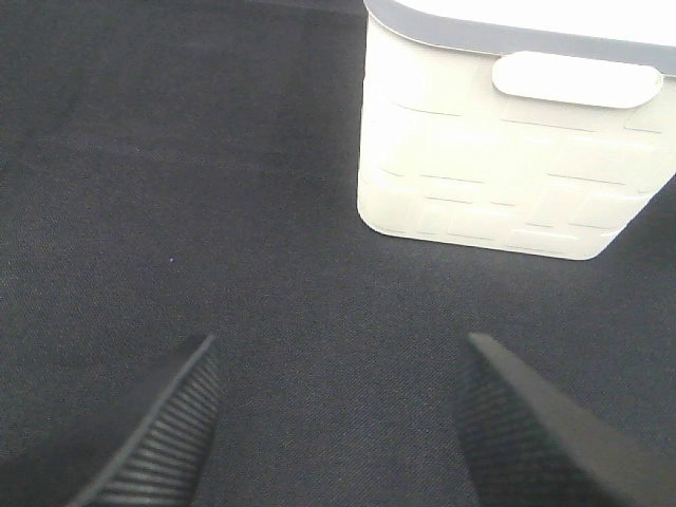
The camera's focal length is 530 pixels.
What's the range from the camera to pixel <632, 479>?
around 70mm
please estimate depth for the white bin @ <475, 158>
around 366mm
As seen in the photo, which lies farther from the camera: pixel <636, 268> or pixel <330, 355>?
pixel <636, 268>
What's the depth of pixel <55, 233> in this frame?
around 433mm
